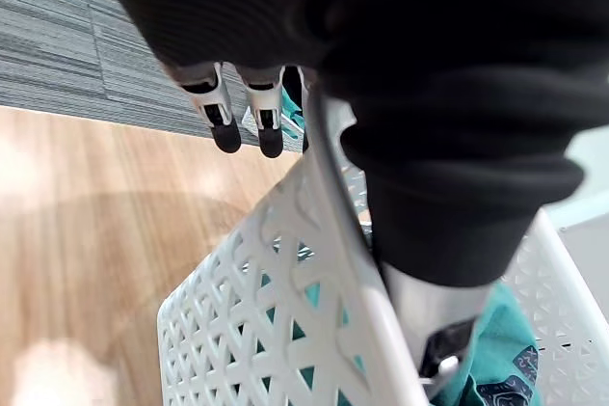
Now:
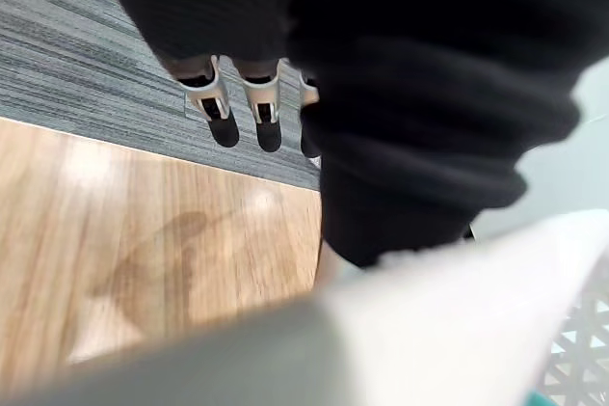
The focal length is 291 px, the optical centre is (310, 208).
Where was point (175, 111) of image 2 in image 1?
[98, 95]
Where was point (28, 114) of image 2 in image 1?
out of view
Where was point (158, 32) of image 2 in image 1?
on the gripper
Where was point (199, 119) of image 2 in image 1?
[127, 101]
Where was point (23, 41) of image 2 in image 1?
out of view
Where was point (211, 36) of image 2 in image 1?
on the gripper
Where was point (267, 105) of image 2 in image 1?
on the gripper
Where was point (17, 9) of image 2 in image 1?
out of view
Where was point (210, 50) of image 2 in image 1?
on the gripper
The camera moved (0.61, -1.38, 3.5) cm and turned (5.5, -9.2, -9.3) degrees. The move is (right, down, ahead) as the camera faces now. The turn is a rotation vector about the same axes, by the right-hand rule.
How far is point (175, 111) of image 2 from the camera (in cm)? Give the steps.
Same point in image 1: (98, 95)
Lens distortion: small
Corrected for the turn = (98, 95) rotated by (-5.5, 9.2, 9.3) degrees = (184, 109)
Disparity in x = 184 - 175 = 9 px, too small to triangulate
Depth ≈ 69.8 cm
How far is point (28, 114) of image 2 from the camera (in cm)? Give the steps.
Same point in image 1: out of view, so can't triangulate
Depth ≈ 50.5 cm
